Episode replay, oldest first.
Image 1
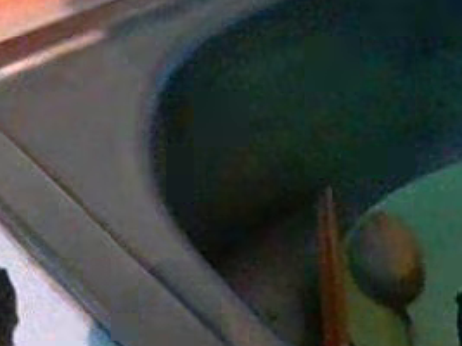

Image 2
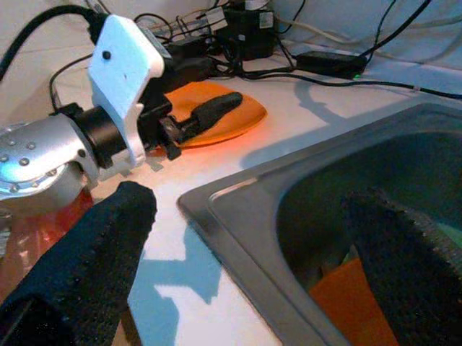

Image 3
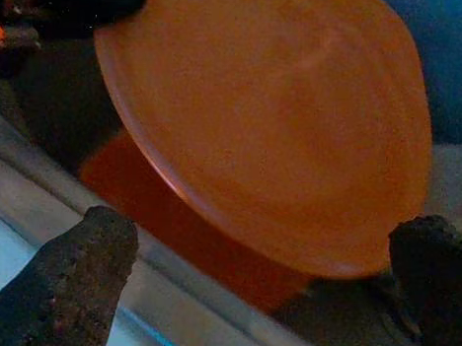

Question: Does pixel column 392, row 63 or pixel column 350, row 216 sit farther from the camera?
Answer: pixel column 392, row 63

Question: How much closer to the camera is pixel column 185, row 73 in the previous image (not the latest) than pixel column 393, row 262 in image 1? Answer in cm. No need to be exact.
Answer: 17 cm

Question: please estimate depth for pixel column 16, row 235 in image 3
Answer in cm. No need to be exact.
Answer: 15 cm

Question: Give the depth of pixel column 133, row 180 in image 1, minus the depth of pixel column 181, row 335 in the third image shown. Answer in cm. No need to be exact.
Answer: 8 cm

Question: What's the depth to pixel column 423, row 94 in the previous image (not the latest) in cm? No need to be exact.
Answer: 44 cm

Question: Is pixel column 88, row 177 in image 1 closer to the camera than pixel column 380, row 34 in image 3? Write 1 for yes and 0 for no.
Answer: 1

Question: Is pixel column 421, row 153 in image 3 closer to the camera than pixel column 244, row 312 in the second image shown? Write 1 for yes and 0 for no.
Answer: 0

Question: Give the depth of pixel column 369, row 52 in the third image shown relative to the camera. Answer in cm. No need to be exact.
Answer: 26 cm

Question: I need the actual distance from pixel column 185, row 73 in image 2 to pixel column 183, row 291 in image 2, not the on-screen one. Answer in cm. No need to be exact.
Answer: 16 cm

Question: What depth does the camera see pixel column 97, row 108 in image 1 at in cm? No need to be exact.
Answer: 24 cm

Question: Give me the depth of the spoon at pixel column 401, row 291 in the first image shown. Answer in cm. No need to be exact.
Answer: 37 cm

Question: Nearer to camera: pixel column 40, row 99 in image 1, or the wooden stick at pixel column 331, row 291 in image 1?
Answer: pixel column 40, row 99 in image 1

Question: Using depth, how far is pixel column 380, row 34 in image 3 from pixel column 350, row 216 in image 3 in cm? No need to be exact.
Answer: 13 cm

